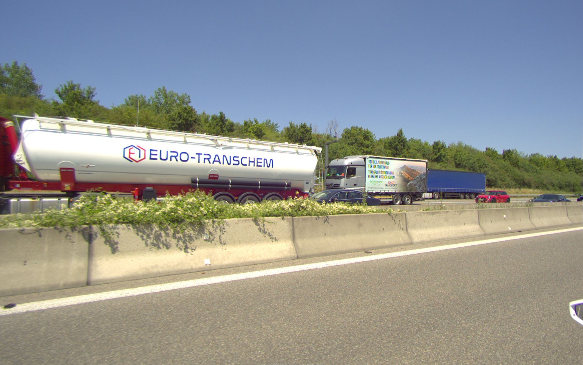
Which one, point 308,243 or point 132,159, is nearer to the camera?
point 308,243

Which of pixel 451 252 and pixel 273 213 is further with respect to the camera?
pixel 451 252

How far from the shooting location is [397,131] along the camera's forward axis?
60.6 meters

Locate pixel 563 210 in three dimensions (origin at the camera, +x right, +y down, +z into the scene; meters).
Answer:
(12.02, 1.09, 13.33)

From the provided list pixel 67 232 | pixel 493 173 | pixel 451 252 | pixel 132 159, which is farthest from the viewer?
pixel 493 173

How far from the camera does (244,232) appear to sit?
5.68 m

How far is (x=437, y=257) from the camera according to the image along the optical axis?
20.6ft

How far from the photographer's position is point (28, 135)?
11.4 m

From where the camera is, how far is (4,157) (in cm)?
1023

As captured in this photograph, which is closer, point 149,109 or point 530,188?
point 149,109

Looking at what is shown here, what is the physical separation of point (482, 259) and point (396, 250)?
5.52ft

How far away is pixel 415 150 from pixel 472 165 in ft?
61.6

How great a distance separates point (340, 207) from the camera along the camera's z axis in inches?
299

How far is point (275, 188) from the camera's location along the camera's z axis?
15928mm

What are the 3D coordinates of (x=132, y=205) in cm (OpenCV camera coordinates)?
(-297, 37, 550)

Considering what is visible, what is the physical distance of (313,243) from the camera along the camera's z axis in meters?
6.41

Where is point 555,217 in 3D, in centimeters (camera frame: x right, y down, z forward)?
(1114, 134, 1274)

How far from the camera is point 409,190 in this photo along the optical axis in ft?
86.1

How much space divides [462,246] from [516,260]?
51.0 inches

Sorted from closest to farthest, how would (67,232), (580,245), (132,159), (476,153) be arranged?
(67,232) → (580,245) → (132,159) → (476,153)

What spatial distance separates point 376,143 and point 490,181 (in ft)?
88.2

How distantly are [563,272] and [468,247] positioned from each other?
207cm

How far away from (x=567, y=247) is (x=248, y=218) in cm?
794
